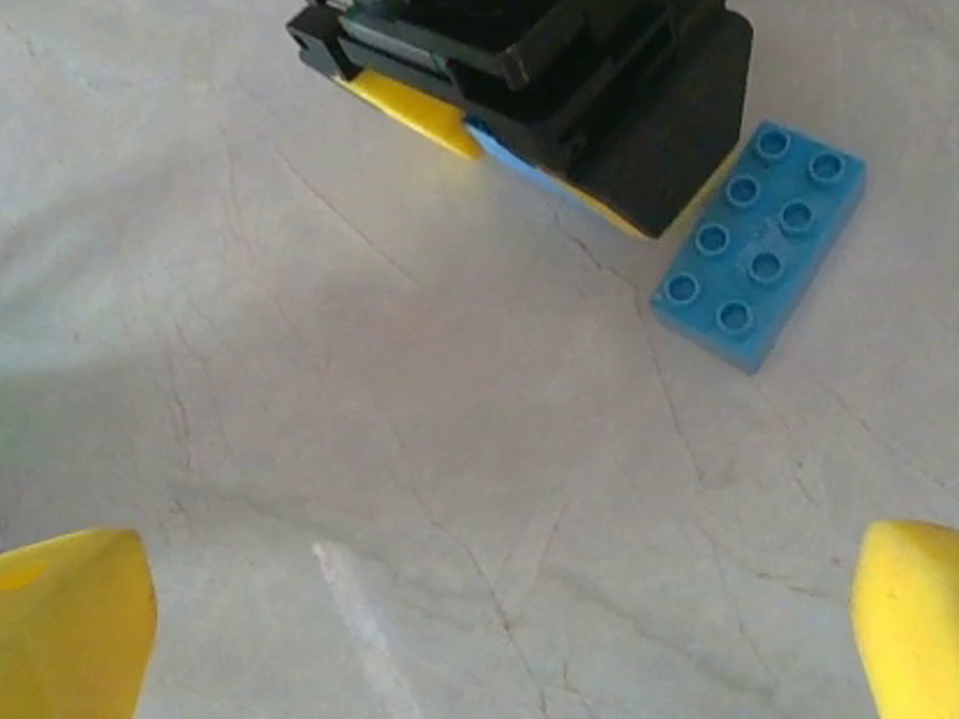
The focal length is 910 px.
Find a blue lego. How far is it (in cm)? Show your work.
Pixel: (736, 285)
Edges: (701, 341), (818, 145)
Size in pixels = √((818 - 701)² + (341 - 145)²) = 228 px
True size ≈ 6.4 cm
Distance = focal length × true size / size in pixels = 910 × 6.4 / 228 = 25.5 cm
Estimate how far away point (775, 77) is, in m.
0.283
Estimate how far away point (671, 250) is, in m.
0.274
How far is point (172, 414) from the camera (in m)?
0.315
